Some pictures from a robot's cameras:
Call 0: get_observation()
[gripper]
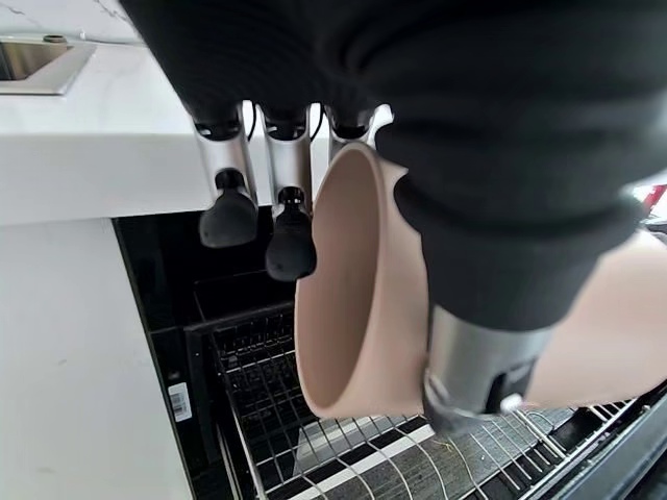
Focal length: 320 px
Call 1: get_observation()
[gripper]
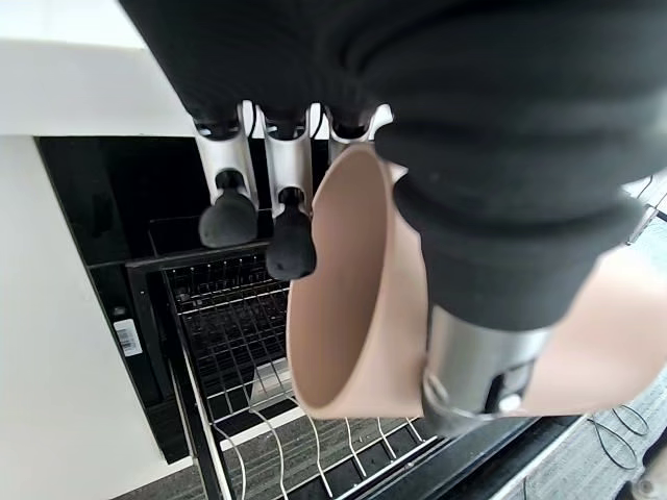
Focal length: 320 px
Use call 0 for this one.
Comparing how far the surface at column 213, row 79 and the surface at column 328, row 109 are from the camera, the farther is the surface at column 328, row 109.
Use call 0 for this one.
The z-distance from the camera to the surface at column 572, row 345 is 10 cm.
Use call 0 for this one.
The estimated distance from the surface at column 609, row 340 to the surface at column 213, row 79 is 14 cm.
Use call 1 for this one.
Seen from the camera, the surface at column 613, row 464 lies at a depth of 95 cm.
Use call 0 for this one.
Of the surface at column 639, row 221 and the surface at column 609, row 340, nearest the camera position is the surface at column 639, row 221.
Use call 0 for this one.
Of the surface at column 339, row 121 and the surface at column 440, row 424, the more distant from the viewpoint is the surface at column 339, row 121.
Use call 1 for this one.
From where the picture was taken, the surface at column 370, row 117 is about 12 cm away.
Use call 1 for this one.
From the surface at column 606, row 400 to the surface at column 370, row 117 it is 13 cm.
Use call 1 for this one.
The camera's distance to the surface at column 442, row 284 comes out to 7 cm.
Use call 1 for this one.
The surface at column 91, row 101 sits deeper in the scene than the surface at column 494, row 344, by 9 cm.
